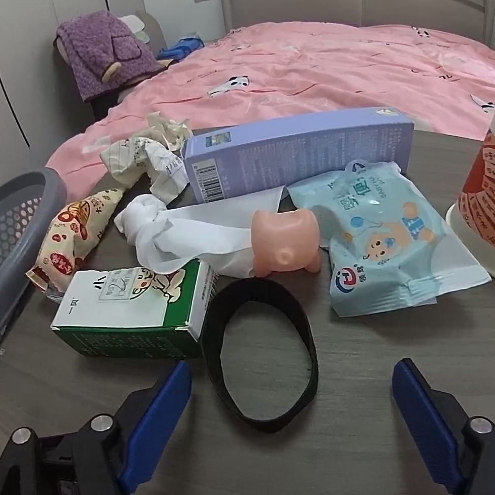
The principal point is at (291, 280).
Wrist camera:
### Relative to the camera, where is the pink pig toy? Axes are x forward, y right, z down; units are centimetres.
[12.6, -0.5, -1.7]

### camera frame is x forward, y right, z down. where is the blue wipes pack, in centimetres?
[13.0, 4.4, -1.1]

